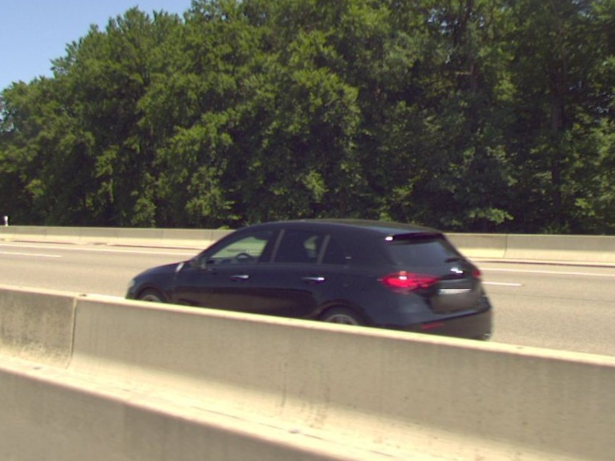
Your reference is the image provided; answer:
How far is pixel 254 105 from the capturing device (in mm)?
53609

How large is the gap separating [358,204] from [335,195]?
6768 mm

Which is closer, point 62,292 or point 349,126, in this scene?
point 62,292

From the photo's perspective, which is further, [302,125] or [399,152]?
[399,152]

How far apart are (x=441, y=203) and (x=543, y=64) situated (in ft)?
37.9

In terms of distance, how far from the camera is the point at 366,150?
56230 mm

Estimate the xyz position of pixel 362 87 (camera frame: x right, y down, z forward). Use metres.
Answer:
(4.09, -10.56, 57.73)

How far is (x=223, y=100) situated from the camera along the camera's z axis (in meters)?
71.3

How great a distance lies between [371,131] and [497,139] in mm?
9116

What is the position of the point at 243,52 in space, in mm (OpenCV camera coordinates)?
(-5027, -13540, 59290)

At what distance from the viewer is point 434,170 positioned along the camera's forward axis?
54.0m

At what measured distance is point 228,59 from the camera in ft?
210

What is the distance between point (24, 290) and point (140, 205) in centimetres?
5747

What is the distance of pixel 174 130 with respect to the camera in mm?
65375

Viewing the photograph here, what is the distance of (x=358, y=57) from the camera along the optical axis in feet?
173

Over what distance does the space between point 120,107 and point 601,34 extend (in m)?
43.7

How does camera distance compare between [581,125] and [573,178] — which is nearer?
[573,178]

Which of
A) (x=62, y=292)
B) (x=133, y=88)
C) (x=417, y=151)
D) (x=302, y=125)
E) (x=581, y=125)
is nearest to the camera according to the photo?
(x=62, y=292)

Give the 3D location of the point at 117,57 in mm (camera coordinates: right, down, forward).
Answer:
(-19231, -17041, 76429)

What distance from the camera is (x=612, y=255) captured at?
2243cm

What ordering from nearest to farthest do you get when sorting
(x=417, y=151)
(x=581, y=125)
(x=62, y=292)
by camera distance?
(x=62, y=292)
(x=417, y=151)
(x=581, y=125)

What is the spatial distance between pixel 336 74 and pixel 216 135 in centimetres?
1058

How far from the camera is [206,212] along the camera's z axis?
182 feet
